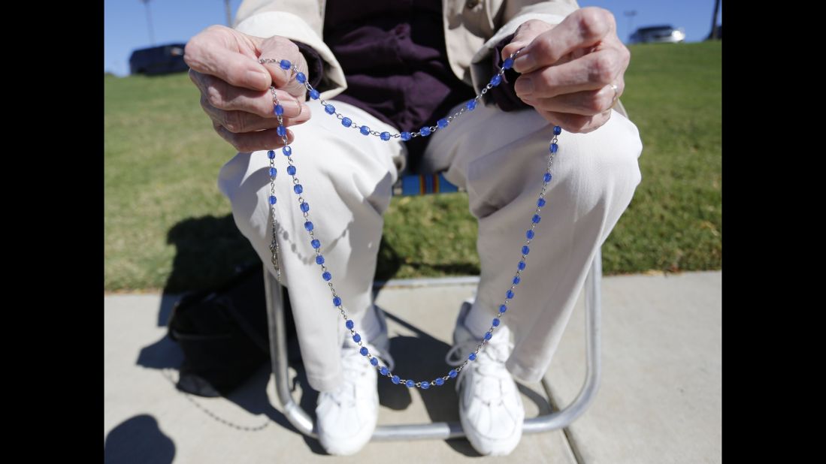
<question>need width of the white sneaker @ (x=487, y=390)
Use inches.</question>
<answer>3.3 inches.</answer>
<question>Depth of the black bag on ground from the viewer, in inches?</question>
<answer>38.4 inches.</answer>
<question>Camera distance of the white pants, in inches?</question>
<answer>33.2 inches.</answer>
